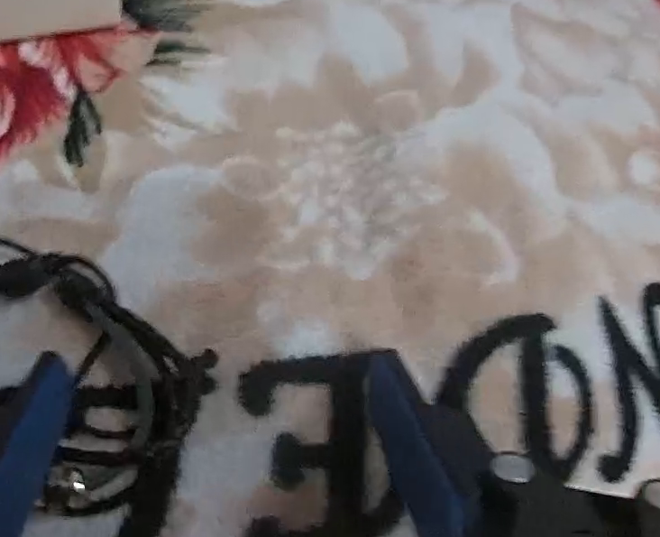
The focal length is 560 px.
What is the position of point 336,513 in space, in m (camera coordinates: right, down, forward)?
(0.003, 0.054, 0.116)

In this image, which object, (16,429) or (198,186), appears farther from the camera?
(198,186)

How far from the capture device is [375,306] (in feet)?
0.479

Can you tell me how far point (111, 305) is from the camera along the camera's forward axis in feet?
0.416

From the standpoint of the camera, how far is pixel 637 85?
9.28 inches

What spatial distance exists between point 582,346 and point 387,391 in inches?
2.84

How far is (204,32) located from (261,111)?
0.052 m

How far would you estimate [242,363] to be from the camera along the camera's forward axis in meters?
0.132

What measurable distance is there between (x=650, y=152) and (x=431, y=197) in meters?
0.117

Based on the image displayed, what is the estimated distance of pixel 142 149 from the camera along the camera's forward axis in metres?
0.164

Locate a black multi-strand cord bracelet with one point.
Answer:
[16, 330]

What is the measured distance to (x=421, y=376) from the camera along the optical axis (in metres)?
0.137

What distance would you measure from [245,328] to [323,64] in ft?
0.365

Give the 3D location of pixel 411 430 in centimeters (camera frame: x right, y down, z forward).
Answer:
(1.5, 2.9, 9.6)

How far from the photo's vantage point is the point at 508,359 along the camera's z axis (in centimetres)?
14.2

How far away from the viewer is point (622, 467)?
12.8 cm

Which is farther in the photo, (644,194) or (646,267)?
(644,194)
